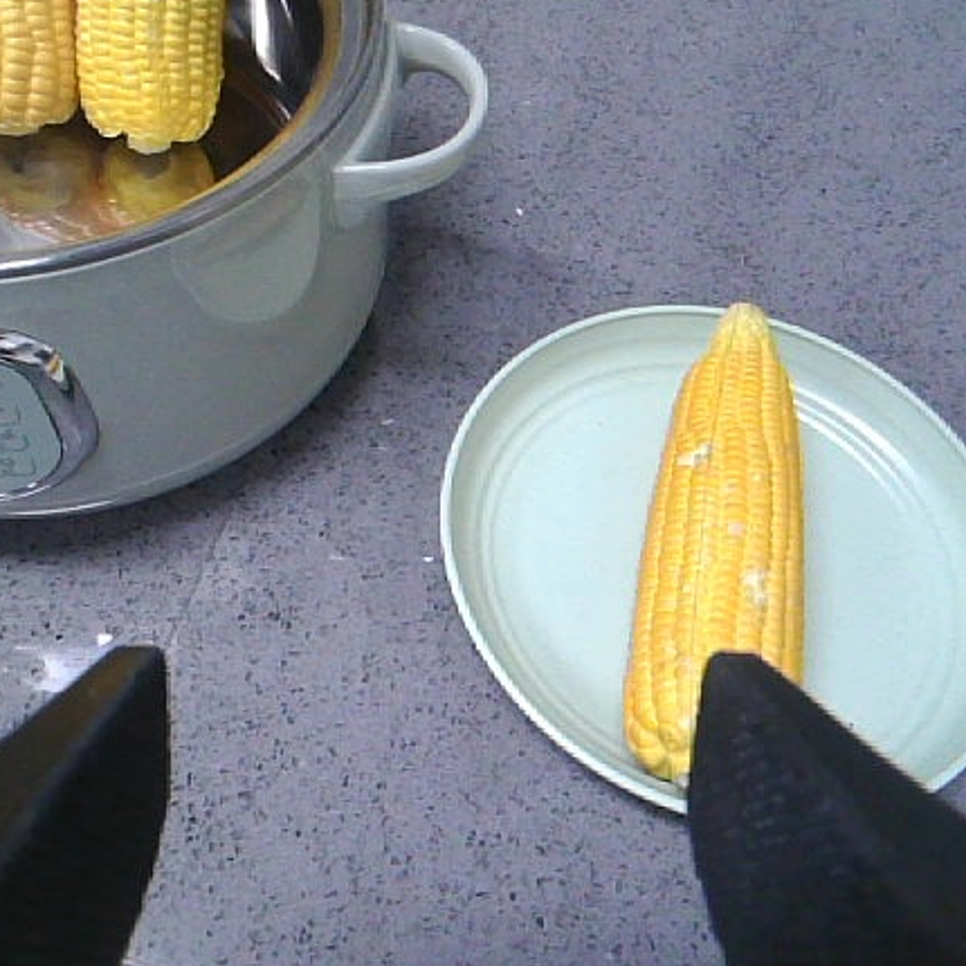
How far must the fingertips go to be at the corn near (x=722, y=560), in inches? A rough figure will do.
9 inches.
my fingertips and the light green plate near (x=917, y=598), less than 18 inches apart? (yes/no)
Yes.
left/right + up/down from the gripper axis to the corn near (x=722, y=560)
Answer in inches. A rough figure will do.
3 inches right; 3 inches down.
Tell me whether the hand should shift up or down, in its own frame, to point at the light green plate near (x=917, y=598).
Down.
